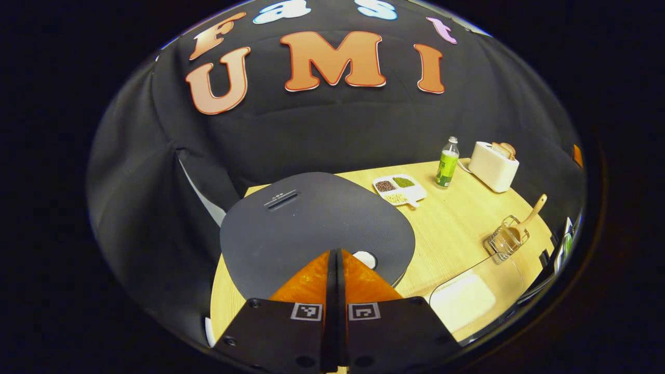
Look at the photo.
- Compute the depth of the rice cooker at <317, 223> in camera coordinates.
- 192 millimeters
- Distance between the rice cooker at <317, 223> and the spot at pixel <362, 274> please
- 99 millimeters
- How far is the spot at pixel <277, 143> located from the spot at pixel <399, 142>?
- 510 millimeters
